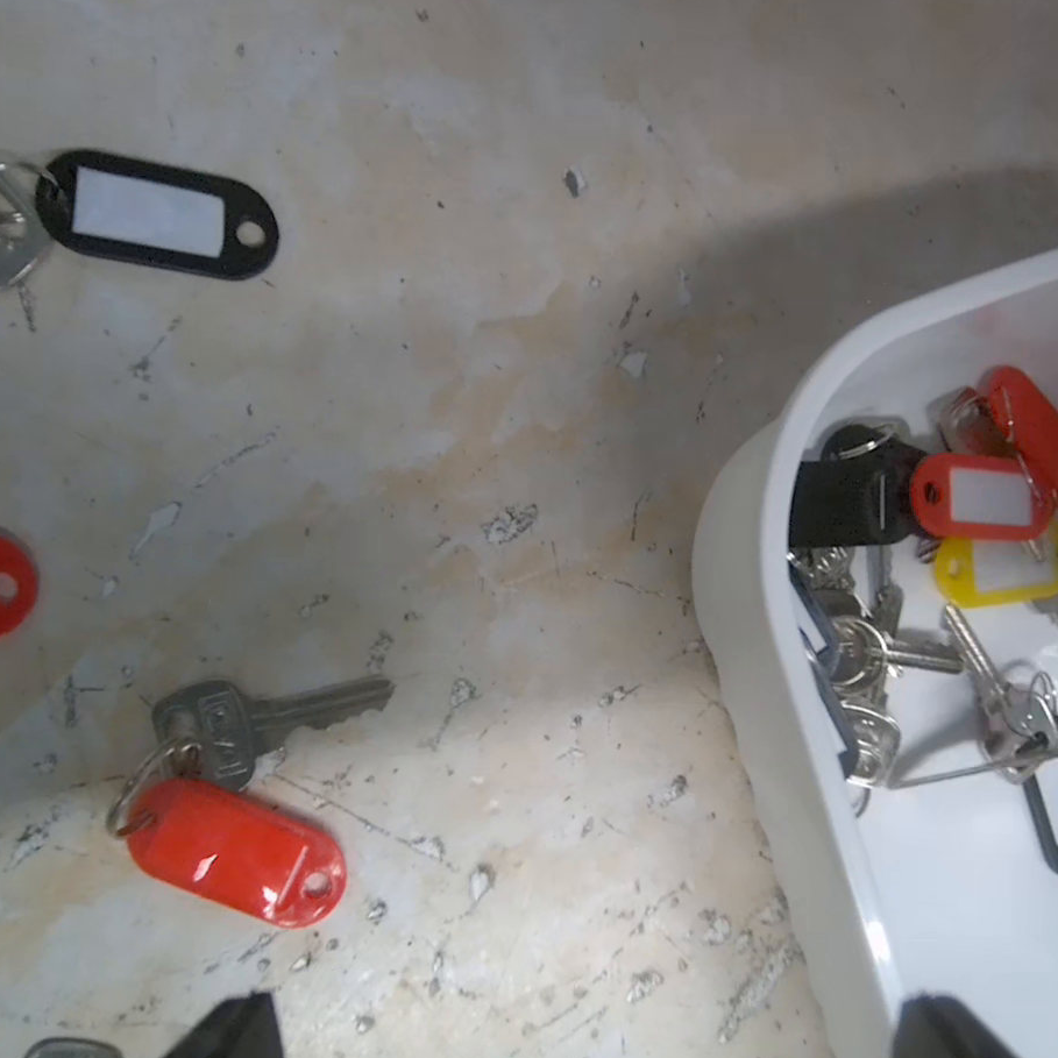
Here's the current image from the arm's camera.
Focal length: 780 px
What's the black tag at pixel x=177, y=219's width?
0.9 inches.
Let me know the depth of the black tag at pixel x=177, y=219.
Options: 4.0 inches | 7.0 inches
7.0 inches
